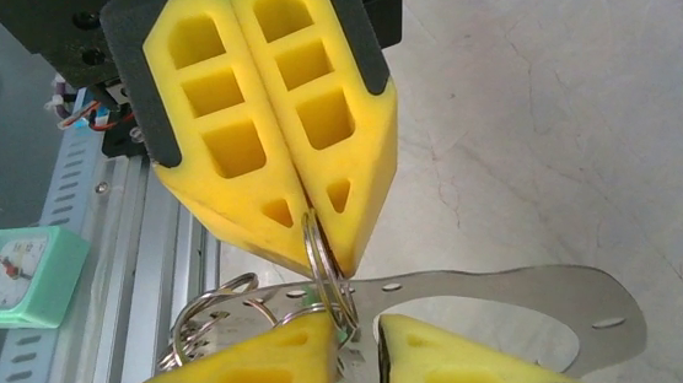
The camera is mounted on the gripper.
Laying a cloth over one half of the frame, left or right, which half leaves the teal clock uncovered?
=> right
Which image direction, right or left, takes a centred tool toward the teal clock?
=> left
